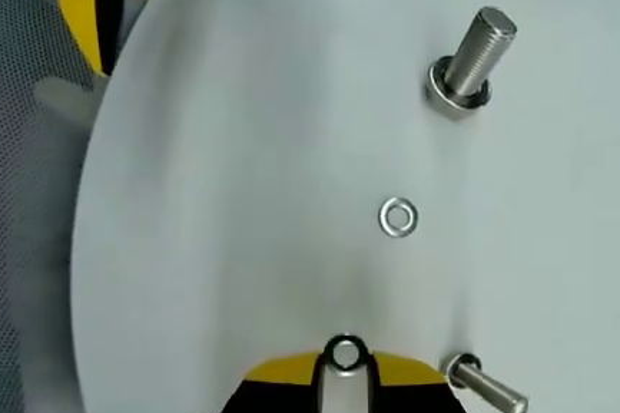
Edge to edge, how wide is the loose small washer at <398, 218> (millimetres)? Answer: 19 mm
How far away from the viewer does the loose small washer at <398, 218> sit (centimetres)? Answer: 14.6 cm
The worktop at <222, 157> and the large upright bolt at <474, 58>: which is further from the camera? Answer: the worktop
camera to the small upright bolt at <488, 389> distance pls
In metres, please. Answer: 0.097 m
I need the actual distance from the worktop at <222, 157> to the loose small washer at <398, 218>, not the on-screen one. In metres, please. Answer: 0.096 m
